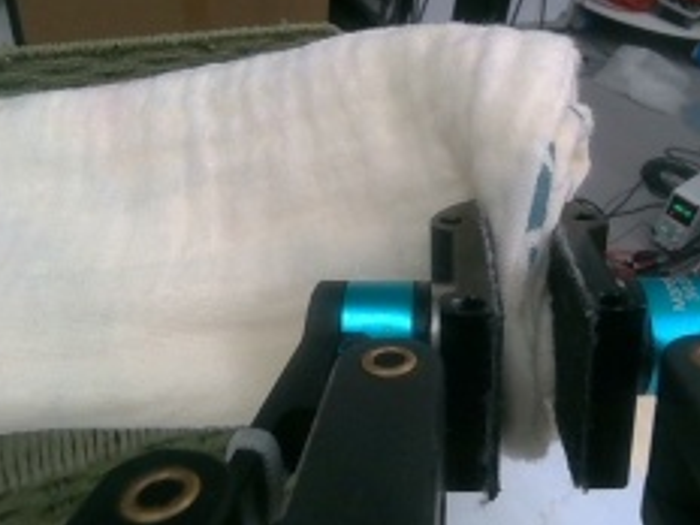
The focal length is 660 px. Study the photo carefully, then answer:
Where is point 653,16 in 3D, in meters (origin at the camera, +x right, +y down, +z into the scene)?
(1.169, -0.951, 2.352)

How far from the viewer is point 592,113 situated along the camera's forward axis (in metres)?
2.032

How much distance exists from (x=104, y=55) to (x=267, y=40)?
0.094 metres

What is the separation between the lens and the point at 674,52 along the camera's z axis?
97.45 inches

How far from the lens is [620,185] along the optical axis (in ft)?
5.733

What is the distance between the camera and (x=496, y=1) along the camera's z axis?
46.52 inches

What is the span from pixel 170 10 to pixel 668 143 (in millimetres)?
1494

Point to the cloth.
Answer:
[155, 267]

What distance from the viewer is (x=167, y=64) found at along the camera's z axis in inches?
15.70

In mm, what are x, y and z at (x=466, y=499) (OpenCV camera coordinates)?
(58, 116, 322)

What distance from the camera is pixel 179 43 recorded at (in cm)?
39.6

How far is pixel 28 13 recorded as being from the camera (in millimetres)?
1630

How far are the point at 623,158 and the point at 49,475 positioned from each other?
6.274ft

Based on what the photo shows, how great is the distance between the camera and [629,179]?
69.57 inches
